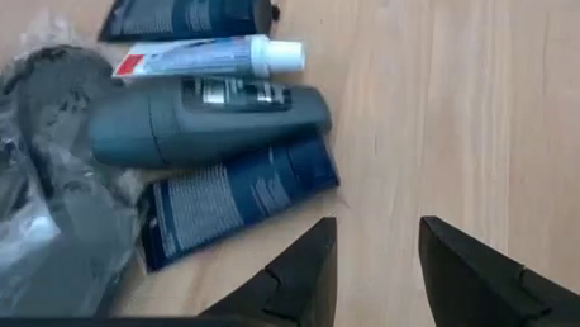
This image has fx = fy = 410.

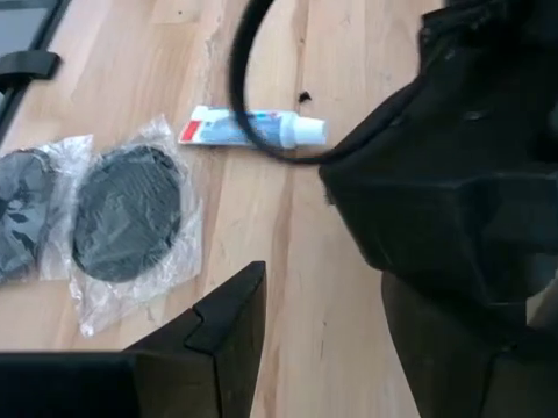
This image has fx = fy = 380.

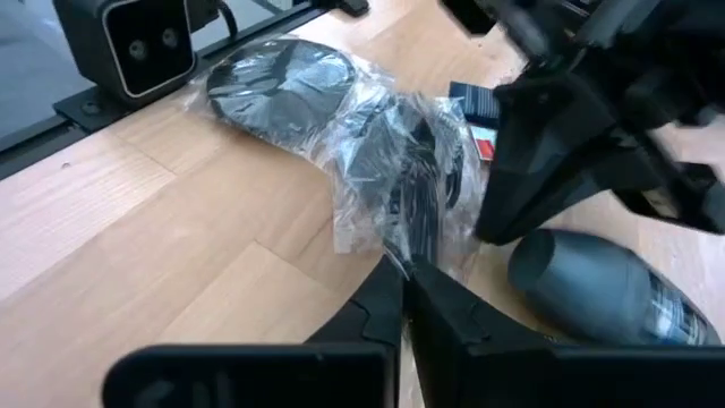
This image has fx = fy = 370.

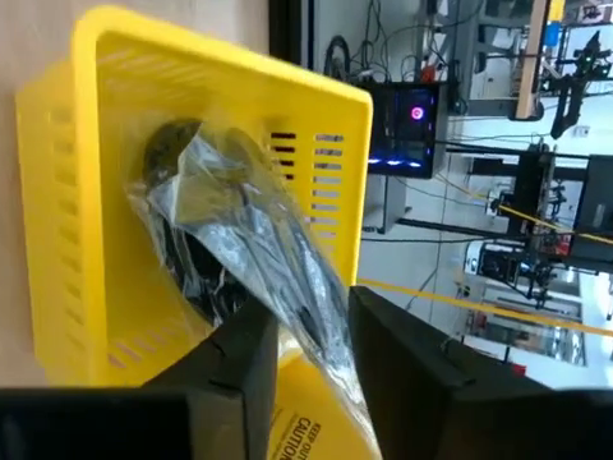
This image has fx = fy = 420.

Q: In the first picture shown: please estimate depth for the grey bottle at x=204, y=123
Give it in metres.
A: 0.189
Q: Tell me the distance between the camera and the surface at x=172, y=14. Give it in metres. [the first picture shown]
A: 0.241
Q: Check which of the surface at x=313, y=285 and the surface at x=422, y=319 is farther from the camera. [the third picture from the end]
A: surface at x=313, y=285
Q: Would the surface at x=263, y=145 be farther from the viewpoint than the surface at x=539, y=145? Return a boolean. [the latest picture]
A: False
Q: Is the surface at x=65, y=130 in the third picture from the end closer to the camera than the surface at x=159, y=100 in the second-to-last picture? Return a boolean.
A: False
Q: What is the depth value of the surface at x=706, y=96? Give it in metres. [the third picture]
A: 0.149
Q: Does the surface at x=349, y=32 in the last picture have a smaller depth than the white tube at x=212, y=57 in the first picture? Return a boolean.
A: False
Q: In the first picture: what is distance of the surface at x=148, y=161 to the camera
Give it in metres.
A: 0.195
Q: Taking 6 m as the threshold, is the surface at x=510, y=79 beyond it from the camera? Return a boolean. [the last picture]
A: False
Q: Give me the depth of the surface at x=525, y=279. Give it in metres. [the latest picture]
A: 5.302
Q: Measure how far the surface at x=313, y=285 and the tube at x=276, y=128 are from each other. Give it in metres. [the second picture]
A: 0.101
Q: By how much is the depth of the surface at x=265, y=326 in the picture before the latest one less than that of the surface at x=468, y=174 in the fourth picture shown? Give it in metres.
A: 4.244
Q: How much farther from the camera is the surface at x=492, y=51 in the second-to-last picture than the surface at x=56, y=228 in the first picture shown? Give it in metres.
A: 0.164
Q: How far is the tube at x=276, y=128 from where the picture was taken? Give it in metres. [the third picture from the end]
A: 0.240
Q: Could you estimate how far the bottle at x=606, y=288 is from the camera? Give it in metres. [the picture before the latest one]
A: 0.154
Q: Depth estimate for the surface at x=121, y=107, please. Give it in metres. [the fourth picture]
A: 0.143
